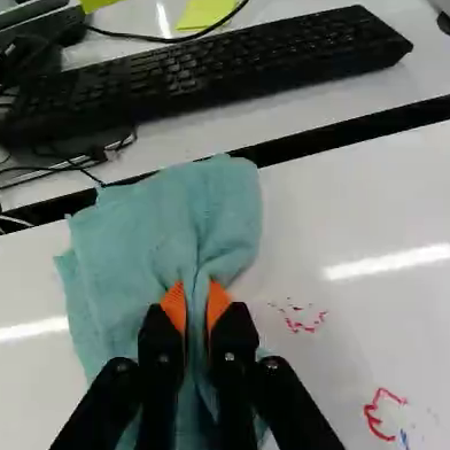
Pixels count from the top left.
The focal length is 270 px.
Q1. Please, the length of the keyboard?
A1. Roughly 43.7 cm.

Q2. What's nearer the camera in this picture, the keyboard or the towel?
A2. The towel is closer to the camera.

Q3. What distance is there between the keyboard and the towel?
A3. 19.8 cm or so.

